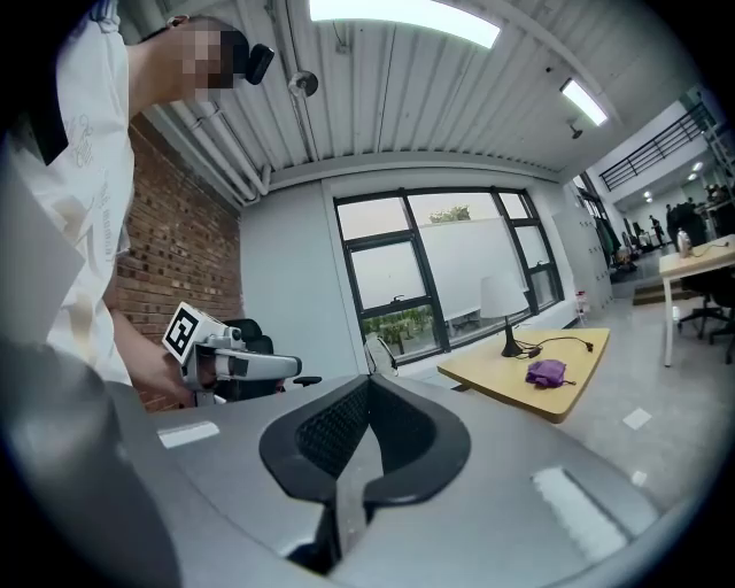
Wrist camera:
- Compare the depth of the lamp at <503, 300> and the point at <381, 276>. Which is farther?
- the point at <381, 276>
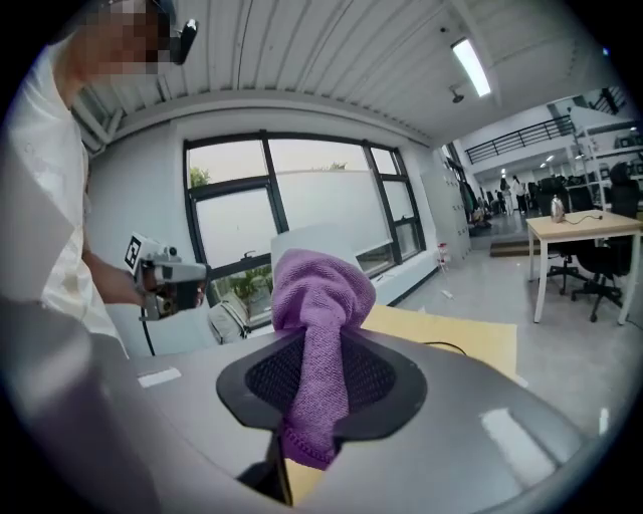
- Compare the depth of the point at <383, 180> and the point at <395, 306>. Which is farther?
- the point at <383, 180>
